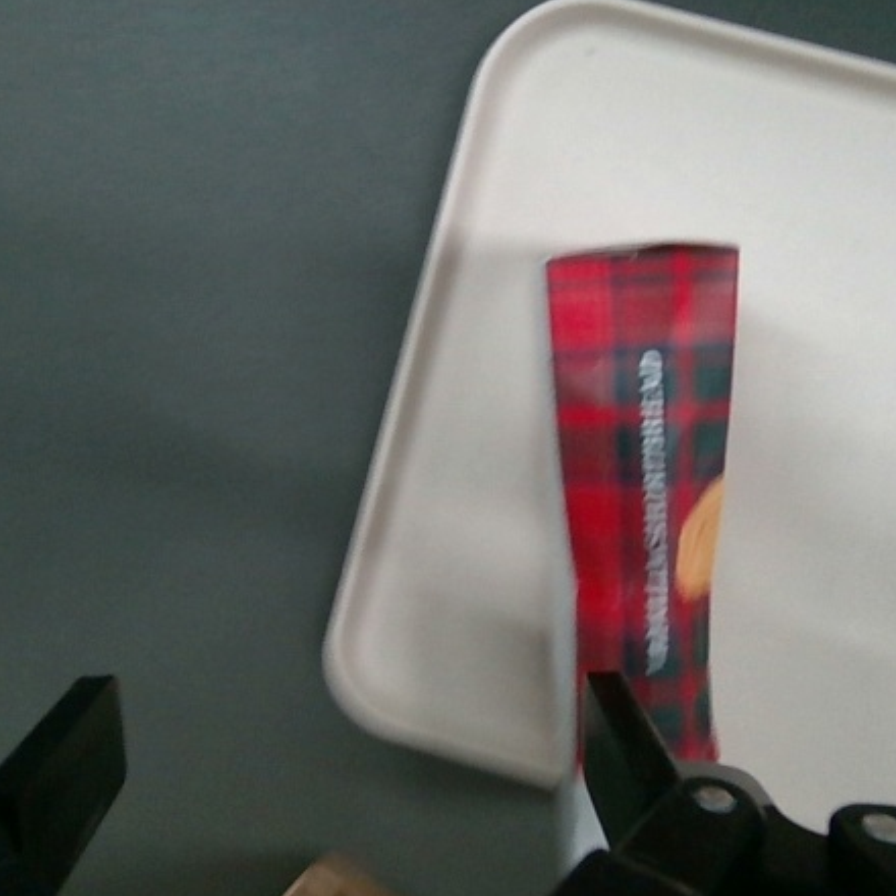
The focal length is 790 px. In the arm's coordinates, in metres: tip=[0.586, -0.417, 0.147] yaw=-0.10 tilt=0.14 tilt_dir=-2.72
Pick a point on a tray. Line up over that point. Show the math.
Tray: at (848, 233)
Going straight down, the gripper lands at: (413, 484)
Gap right in the image ≈ 0.141 m
Gap up in the image ≈ 0.089 m
Image right, in the arm's axes = (cos(yaw), sin(yaw)) = (cos(-0.10), sin(-0.10)) = (0.995, -0.100)
Image up, in the arm's axes = (-sin(yaw), cos(yaw)) = (0.100, 0.995)
Move = gap right × image right + gap up × image up = 0.141 × (0.995, -0.100) + 0.089 × (0.100, 0.995) = (0.149, 0.074) m
Target = tip + move = (0.586, -0.417) + (0.149, 0.074) = (0.735, -0.343) m
Distance to move = √(0.149² + 0.074²) = 0.166 m
Lined up already (within 0.02 m)? 0.166 ≥ 0.02, so no
